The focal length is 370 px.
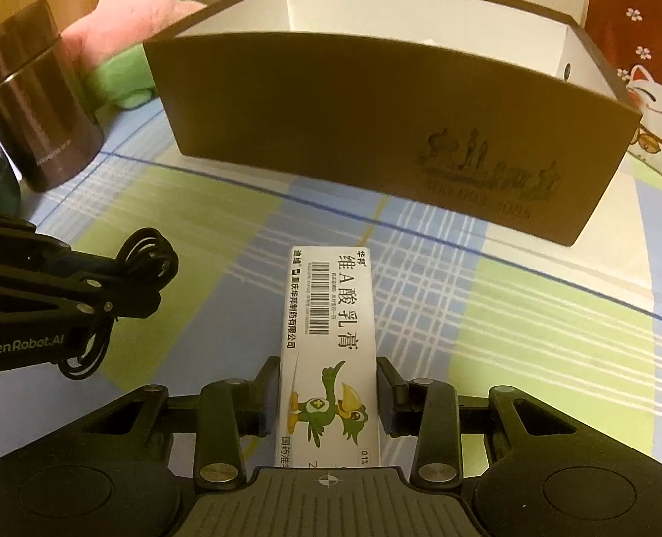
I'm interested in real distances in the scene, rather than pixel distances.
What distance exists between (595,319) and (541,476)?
7.96 inches

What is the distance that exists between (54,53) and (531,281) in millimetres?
451

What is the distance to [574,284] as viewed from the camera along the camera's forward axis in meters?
0.216

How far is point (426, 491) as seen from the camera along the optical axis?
0.053 m

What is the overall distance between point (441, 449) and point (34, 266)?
185 mm

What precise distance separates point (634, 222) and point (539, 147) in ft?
0.530

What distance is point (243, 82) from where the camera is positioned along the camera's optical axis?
22.8 cm

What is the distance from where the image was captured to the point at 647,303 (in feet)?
0.659

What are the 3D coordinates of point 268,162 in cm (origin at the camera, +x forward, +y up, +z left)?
(28.8, 8.5, 5.0)

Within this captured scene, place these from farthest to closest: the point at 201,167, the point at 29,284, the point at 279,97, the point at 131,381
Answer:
the point at 201,167, the point at 279,97, the point at 131,381, the point at 29,284

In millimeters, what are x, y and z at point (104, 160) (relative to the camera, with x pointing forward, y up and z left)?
(331, 116, 239)

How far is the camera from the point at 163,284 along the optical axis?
0.618ft

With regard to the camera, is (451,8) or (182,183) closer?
(182,183)

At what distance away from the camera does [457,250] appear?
0.237 metres

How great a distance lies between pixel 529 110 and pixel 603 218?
0.494ft

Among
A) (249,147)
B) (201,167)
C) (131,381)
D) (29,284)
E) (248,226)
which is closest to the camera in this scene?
(29,284)

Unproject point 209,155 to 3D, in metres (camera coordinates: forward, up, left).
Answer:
(0.306, 0.100, 0.106)

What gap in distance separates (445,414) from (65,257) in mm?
172

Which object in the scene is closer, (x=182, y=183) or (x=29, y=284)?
(x=29, y=284)

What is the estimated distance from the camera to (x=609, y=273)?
219 millimetres

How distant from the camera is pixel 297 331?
139 mm

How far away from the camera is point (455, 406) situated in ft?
0.265

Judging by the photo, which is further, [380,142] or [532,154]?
[380,142]
